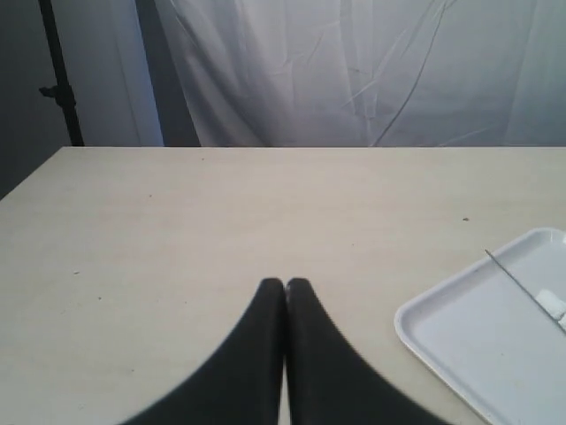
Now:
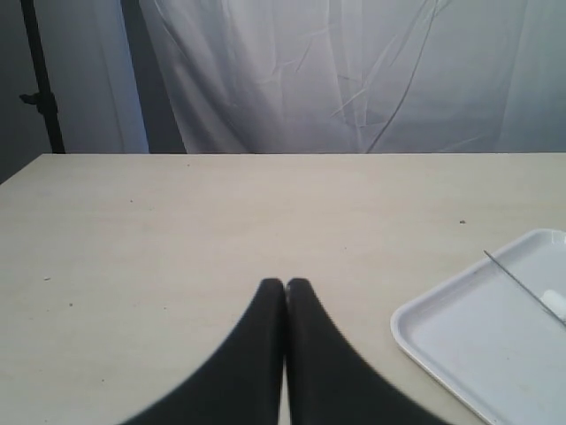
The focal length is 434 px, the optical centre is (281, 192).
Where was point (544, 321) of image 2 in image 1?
[538, 320]
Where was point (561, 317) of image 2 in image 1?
[554, 316]
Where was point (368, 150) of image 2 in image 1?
[377, 142]
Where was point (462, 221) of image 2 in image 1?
[465, 219]
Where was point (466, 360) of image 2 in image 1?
[463, 356]
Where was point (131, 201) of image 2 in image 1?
[149, 196]
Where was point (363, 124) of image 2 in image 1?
[373, 115]
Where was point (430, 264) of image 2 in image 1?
[433, 262]
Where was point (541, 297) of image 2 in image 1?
[536, 296]
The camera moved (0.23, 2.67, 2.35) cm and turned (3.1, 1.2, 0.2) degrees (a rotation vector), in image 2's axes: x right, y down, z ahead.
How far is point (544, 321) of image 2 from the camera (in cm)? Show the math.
Same point in image 1: (538, 320)
Lens distortion: small
With the camera's turn undone = (538, 320) rotated by (-3.1, -1.2, -0.2) degrees = (531, 343)
Shift in y = 343 − 321 = 22 px
Pixels from centre = 343 − 192 = 151 px
Depth = (focal length × move down − pixels from centre × move ahead) / shift = (434 × 2.67 − 151 × 2.35) / 22 = (1158.78 − 354.85) / 22 = 803.93 / 22 = 36.5 cm
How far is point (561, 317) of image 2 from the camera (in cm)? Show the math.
Same point in image 1: (554, 316)
Lens distortion: small
With the camera's turn undone = (554, 316) rotated by (-3.1, -1.2, -0.2) degrees = (546, 339)
Shift in y = 339 − 317 = 22 px
Pixels from centre = 339 − 192 = 147 px
Depth = (focal length × move down − pixels from centre × move ahead) / shift = (434 × 2.67 − 147 × 2.35) / 22 = (1158.78 − 345.45) / 22 = 813.33 / 22 = 37.0 cm
